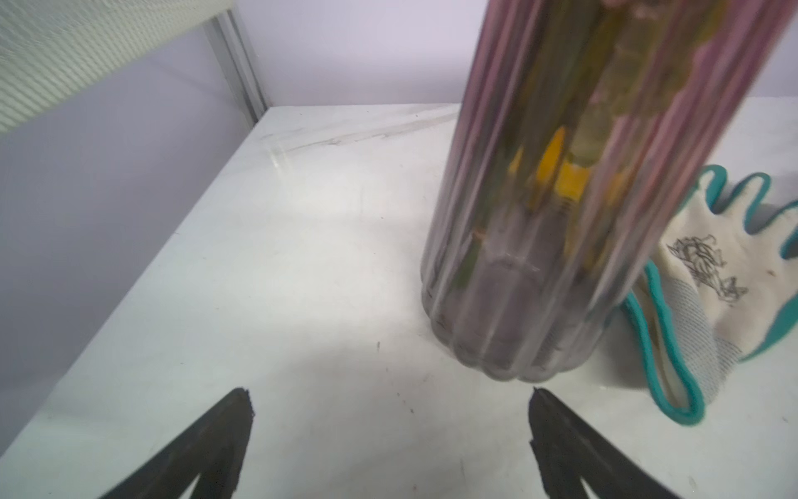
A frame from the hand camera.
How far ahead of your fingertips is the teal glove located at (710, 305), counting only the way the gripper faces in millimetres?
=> ~68 mm.
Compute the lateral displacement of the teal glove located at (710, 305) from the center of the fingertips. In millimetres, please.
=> 185 mm right.
